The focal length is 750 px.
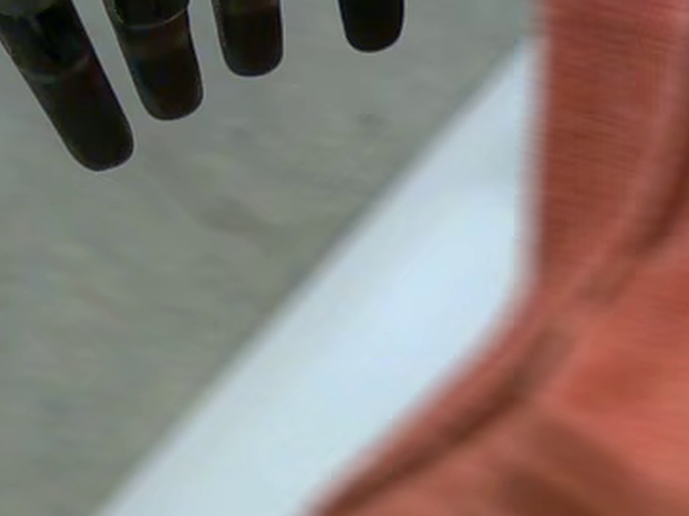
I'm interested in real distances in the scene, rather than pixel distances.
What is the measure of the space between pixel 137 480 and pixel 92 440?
0.188 feet

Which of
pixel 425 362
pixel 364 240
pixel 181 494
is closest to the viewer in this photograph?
pixel 425 362

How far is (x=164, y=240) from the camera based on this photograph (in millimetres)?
715

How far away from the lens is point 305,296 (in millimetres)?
740

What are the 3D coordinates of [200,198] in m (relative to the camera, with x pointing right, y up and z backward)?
(-0.136, 0.055, -0.731)

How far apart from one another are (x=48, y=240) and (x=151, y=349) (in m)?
0.131

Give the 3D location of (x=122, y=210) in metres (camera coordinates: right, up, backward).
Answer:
(-0.201, 0.042, -0.701)

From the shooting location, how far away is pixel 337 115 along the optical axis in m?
0.790

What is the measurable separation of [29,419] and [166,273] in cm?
17.7

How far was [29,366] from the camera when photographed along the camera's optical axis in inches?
26.18

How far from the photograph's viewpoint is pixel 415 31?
83.0 cm

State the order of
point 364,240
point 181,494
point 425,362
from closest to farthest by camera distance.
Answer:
point 425,362
point 181,494
point 364,240

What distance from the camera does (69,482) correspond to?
674 millimetres

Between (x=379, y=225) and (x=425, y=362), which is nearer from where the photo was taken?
(x=425, y=362)

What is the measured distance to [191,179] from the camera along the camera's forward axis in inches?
28.62

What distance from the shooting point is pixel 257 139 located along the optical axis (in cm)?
75.5

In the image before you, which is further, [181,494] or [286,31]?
[286,31]

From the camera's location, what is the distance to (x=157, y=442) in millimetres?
703

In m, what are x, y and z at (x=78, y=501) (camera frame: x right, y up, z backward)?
(-0.242, -0.223, -0.676)

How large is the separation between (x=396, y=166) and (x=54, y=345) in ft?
1.268

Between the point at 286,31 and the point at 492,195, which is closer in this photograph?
the point at 492,195

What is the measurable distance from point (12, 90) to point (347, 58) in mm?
318

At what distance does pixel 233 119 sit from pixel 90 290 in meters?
0.211
